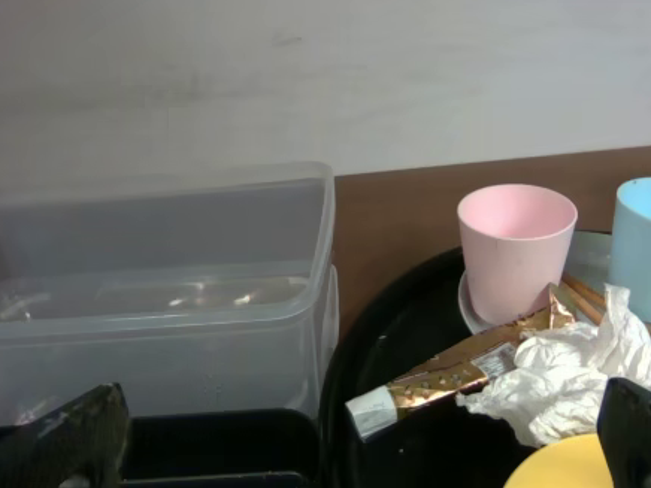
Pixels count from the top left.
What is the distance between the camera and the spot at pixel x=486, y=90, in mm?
570 mm
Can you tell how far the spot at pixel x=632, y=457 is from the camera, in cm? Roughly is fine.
8 cm
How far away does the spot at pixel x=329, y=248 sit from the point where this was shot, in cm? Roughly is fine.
28 cm
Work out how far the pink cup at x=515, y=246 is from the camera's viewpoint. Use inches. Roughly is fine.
11 in
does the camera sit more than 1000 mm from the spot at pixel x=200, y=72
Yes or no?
no
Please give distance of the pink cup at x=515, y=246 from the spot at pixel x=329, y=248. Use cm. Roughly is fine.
12 cm
